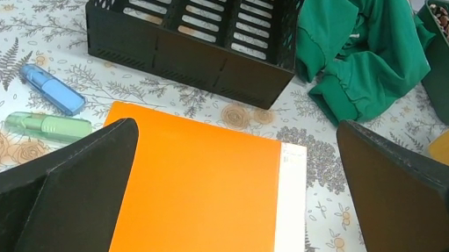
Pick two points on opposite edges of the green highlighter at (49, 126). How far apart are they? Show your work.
Actual size ≈ 2.5 cm
Edge pixels: (47, 138), (51, 115)
Size in pixels = √((51 - 47)² + (138 - 115)²) = 23 px
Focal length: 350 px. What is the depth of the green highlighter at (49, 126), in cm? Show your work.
Depth = focal length · actual size / size in pixels = 350 · 2.5 / 23 = 38.0 cm
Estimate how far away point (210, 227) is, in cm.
36.3
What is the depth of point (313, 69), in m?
0.51
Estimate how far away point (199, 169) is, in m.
0.40
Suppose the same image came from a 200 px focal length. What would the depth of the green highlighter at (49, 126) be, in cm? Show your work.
Depth = focal length · actual size / size in pixels = 200 · 2.5 / 23 = 21.7 cm
